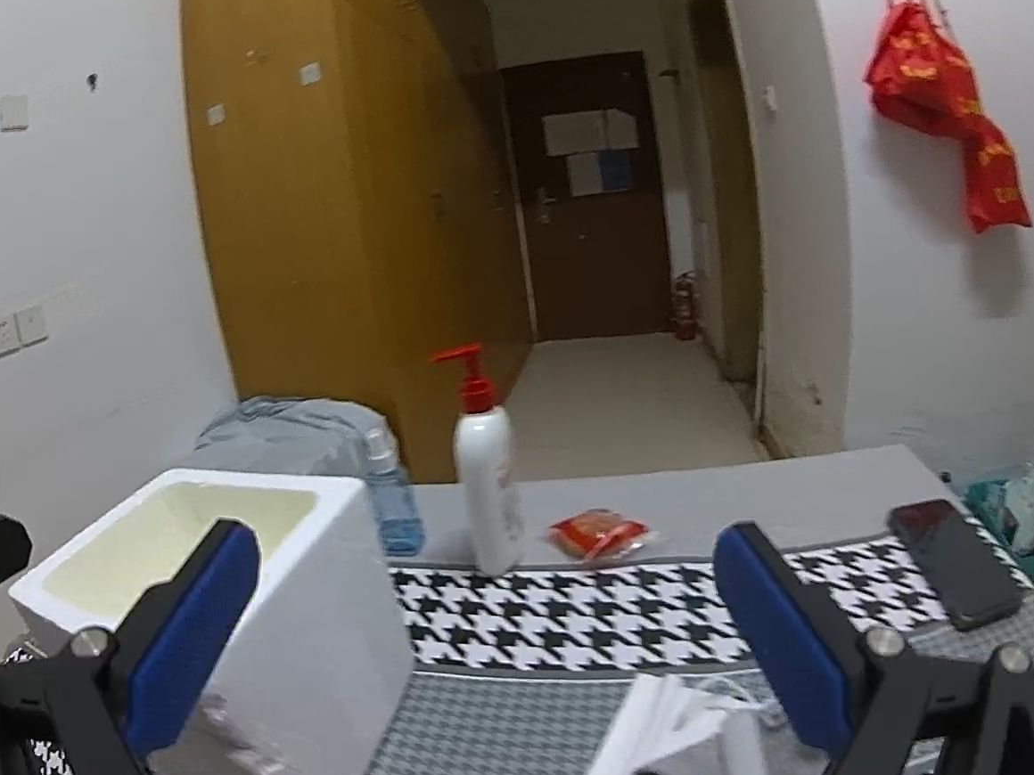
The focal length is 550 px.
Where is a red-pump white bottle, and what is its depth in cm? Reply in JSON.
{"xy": [489, 475], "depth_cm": 43.0}
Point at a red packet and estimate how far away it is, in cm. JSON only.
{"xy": [601, 530], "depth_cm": 45.7}
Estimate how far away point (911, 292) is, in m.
1.067
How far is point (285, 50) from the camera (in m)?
1.335
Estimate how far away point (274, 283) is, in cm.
157.3
